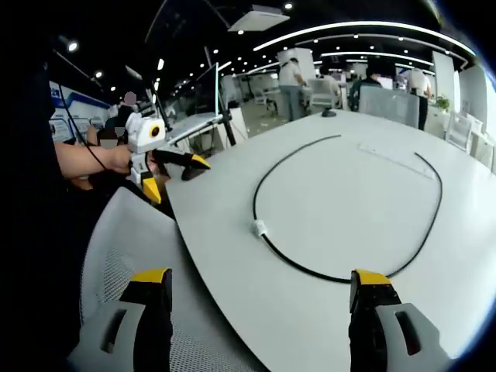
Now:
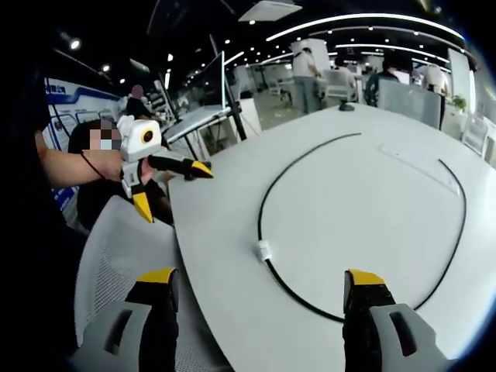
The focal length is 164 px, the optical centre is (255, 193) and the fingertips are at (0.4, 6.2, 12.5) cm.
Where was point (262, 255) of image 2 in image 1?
[258, 231]
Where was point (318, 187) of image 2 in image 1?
[304, 179]
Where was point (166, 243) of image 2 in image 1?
[168, 232]
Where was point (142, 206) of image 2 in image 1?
[152, 188]
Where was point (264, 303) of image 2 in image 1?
[263, 272]
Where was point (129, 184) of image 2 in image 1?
[139, 171]
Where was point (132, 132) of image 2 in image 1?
[141, 127]
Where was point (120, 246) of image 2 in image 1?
[127, 237]
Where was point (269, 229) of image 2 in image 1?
[263, 211]
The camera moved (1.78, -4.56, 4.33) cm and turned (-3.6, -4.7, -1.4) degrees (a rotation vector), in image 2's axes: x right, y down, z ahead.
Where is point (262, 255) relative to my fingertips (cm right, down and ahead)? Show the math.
Same point in image 1: (258, 231)
Lens distortion: too large to triangulate
Depth by eye ≈ 23.4 cm
Right of the camera ≈ 1.1 cm
Down from the camera ≈ 9.4 cm
Offset = (right, down, depth) − fingertips = (1.1, 9.4, 23.4) − (0.4, 6.2, 12.5) = (0.7, 3.2, 10.9) cm
Would the fingertips close on that exact spot? no
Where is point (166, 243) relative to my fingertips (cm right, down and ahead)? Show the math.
Same point in image 1: (168, 232)
Lens distortion: too large to triangulate
Depth by eye ≈ 30.1 cm
Right of the camera ≈ -19.0 cm
Down from the camera ≈ 10.8 cm
Offset = (right, down, depth) − fingertips = (-19.0, 10.8, 30.1) − (0.4, 6.2, 12.5) = (-19.4, 4.6, 17.6) cm
Would the fingertips close on that exact spot? no
